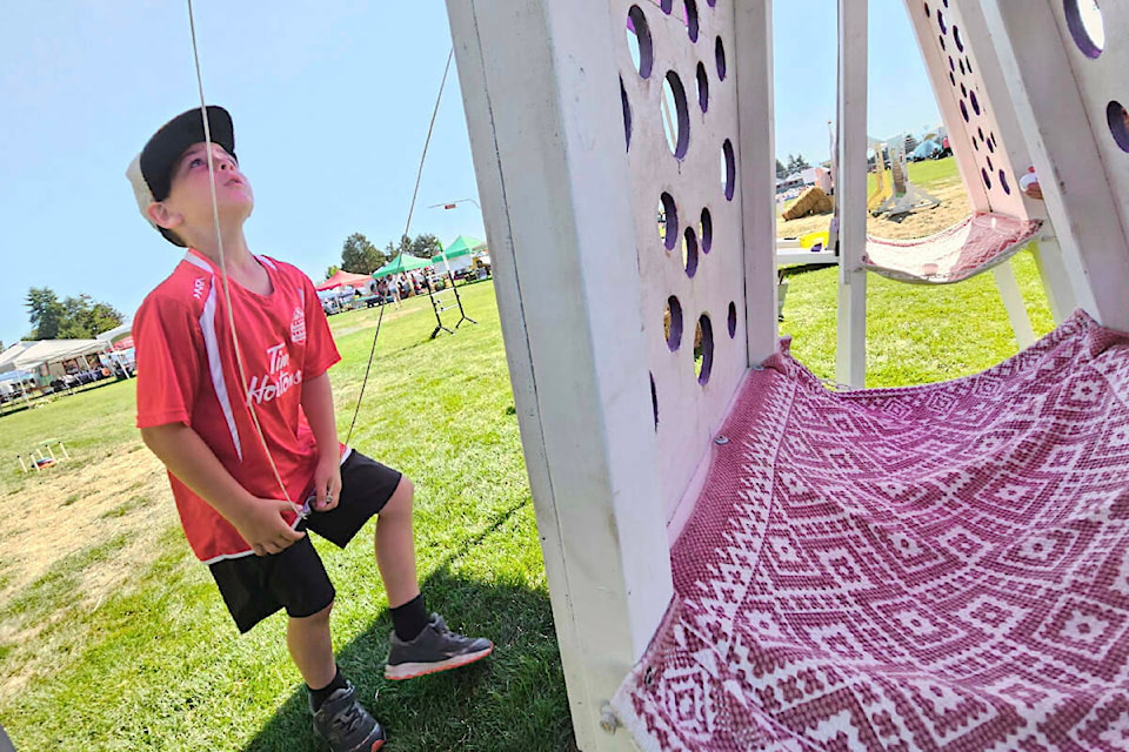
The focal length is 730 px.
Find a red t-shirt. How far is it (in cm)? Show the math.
Location: (218, 391)
Edges: (215, 264), (244, 554)
Size in the image = √((244 - 215)² + (554 - 264)²) = 291 px
Physical size ≈ 46.8 cm
Distance from the camera = focal length · physical size / size in the image = 730 · 46.8 / 291 = 117.4 cm
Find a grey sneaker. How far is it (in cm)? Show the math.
Location: (433, 651)
Edges: (388, 660), (493, 643)
Size in the image = √((493 - 388)² + (660 - 643)²) = 106 px
Physical size ≈ 21.3 cm
Distance from the camera = focal length · physical size / size in the image = 730 · 21.3 / 106 = 146.7 cm
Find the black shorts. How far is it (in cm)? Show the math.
Location: (302, 559)
Edges: (234, 618), (394, 470)
Size in the image = √((394 - 234)² + (618 - 470)²) = 218 px
Physical size ≈ 37.4 cm
Distance from the camera = focal length · physical size / size in the image = 730 · 37.4 / 218 = 125.2 cm
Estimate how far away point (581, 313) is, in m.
0.71
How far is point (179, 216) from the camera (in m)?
1.09
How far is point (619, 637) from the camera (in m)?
0.77
